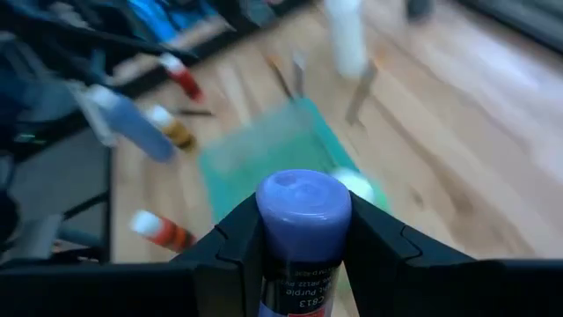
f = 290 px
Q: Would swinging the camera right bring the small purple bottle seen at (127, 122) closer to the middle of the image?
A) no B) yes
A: A) no
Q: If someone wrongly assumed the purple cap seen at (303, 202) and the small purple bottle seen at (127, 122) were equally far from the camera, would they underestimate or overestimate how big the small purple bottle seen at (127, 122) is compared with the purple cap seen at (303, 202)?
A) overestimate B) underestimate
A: B) underestimate
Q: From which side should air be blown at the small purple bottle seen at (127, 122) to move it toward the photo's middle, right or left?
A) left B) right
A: A) left
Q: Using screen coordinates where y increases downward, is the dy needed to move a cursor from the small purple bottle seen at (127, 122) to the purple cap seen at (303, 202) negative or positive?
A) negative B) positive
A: B) positive
